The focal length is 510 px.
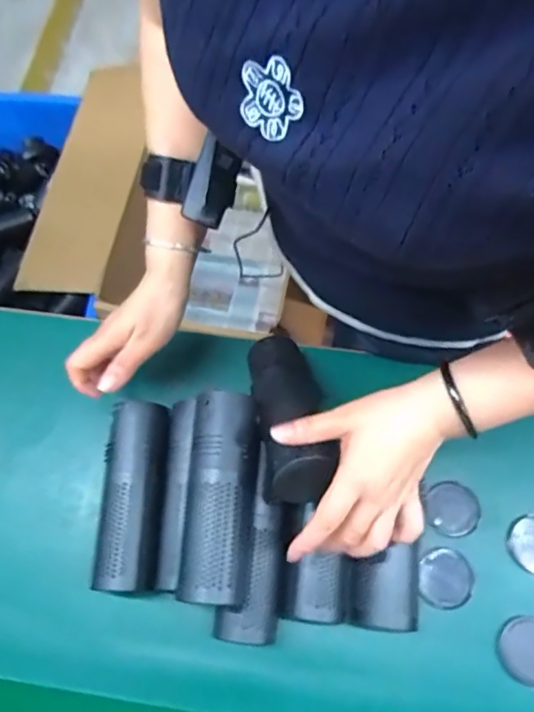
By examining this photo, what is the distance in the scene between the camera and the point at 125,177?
1.171 metres

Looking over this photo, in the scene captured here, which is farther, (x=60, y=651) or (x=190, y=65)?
(x=60, y=651)

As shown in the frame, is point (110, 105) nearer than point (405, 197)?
No

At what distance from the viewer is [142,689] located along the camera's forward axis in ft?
1.488

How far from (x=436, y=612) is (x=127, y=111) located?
1.237 metres

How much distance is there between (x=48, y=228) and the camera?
109.5 centimetres

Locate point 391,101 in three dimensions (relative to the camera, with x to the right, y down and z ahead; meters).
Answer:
(0.049, -0.101, 0.204)

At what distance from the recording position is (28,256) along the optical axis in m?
1.059

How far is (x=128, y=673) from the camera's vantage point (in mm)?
460

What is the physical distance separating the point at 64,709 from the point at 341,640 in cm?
24.9

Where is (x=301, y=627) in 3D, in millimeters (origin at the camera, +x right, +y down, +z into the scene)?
(31, 246, 466)

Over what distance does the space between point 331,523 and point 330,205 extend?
0.227 m

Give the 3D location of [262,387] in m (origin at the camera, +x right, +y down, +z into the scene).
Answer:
(-0.005, 0.029, 0.482)

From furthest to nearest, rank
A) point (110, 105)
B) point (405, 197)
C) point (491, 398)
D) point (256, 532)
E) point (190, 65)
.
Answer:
point (110, 105) > point (256, 532) > point (491, 398) > point (190, 65) > point (405, 197)

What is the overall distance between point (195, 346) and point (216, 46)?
13.79 inches

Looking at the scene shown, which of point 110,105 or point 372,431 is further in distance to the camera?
point 110,105

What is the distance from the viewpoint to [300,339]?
3.269ft

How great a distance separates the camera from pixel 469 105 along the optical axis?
182 mm

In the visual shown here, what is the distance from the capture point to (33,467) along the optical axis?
516mm

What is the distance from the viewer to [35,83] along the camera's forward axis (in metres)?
1.757

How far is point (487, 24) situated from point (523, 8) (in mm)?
12

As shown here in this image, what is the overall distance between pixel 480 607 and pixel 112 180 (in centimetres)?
110.0

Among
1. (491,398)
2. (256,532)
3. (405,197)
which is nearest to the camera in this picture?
(405,197)
